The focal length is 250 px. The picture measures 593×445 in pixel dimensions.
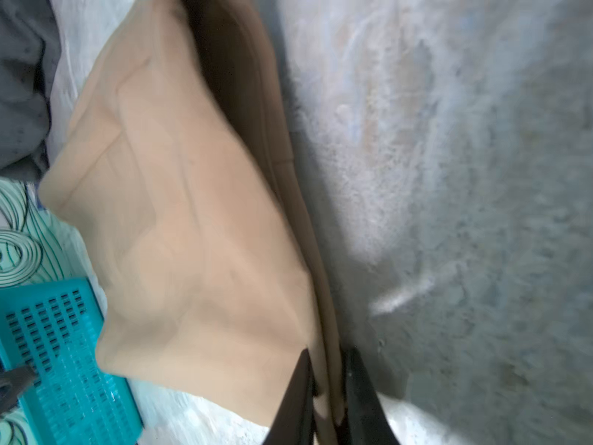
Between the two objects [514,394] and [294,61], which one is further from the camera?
[294,61]

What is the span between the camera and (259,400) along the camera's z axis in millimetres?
132

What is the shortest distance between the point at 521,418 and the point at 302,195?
85 millimetres

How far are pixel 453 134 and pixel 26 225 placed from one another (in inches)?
32.64

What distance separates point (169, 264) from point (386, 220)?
0.434ft

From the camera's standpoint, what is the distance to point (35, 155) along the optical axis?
1.319 feet

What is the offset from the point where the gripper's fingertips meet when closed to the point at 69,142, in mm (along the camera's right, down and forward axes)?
(-183, -107, 115)

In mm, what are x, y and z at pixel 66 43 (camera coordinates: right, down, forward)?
(-179, -132, 216)

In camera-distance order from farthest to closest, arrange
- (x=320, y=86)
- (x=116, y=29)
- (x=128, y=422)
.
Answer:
(x=128, y=422), (x=116, y=29), (x=320, y=86)

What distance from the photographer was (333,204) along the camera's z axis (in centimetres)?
8.2

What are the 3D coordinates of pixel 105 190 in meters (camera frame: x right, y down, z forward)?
(-0.141, -0.022, 0.203)

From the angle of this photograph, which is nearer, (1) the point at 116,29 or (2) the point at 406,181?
(2) the point at 406,181

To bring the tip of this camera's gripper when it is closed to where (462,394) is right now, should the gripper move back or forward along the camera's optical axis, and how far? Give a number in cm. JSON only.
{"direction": "back", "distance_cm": 2.7}

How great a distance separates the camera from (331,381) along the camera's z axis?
8.4cm

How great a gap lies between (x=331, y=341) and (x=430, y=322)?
1.34 inches

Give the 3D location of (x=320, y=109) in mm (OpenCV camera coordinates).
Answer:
(8, -33, 78)

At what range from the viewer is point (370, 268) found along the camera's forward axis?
0.078 meters

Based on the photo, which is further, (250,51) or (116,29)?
(116,29)

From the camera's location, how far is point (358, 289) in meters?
0.083

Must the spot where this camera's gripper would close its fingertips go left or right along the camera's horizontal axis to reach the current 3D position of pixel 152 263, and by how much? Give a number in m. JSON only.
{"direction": "left", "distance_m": 0.103}

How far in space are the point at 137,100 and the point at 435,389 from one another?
0.151 m

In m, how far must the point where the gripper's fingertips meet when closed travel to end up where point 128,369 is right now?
0.277

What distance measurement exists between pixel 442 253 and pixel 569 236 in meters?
0.025

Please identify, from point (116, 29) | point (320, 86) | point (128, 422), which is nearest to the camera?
point (320, 86)

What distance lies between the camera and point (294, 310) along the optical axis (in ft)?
0.294

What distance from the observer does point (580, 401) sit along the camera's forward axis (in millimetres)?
50

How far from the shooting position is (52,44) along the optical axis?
0.233 m
